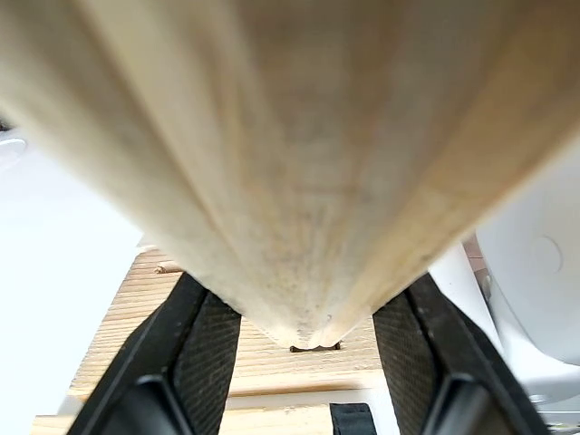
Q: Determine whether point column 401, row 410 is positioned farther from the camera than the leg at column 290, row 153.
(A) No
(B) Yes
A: B
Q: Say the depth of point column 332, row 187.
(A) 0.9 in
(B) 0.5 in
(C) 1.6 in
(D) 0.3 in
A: C
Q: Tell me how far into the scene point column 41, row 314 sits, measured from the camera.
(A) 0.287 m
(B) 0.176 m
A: A
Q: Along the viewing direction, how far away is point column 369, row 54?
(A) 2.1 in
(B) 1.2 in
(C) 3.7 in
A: B
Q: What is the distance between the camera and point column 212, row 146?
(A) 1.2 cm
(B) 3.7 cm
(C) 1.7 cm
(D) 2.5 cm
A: B
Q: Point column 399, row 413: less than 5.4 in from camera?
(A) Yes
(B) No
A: A
